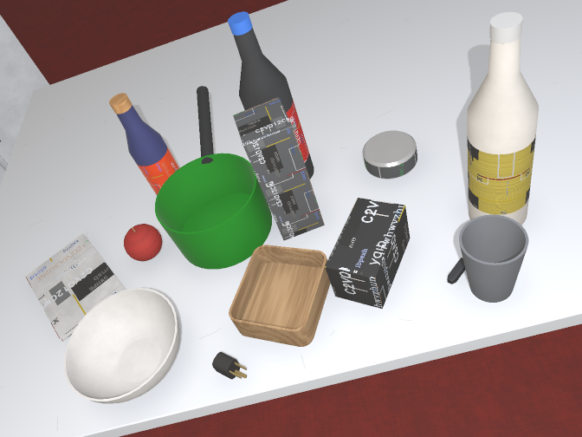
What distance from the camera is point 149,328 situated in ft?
2.535

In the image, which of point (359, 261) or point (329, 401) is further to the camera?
point (329, 401)

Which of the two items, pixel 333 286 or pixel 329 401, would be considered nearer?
pixel 333 286

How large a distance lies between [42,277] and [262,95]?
0.511 meters

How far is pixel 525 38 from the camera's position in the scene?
1.000 m

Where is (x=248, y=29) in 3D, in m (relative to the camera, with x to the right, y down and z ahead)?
(-0.058, -0.256, 0.707)

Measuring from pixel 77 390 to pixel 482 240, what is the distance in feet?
1.824

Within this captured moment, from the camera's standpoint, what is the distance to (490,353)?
136.2 cm

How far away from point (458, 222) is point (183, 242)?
1.331 feet

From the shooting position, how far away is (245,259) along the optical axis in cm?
82.3

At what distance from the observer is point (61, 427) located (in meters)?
0.710

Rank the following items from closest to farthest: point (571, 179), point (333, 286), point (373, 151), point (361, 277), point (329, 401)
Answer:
point (361, 277) < point (333, 286) < point (571, 179) < point (373, 151) < point (329, 401)

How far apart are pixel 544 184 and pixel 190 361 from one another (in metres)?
0.566

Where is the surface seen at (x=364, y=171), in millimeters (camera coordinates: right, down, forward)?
(122, -79, 883)

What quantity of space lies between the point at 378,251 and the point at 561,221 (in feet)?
0.850

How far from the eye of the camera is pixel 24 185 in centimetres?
112.1

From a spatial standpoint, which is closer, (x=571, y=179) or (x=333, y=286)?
(x=333, y=286)

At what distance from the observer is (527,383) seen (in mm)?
1293

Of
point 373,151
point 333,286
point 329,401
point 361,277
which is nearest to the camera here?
point 361,277

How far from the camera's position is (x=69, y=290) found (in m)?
0.865

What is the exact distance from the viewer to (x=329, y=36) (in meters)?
1.186

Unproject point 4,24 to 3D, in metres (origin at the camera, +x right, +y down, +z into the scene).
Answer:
(-1.016, -0.688, 1.795)

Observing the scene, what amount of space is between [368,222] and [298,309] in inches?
6.14
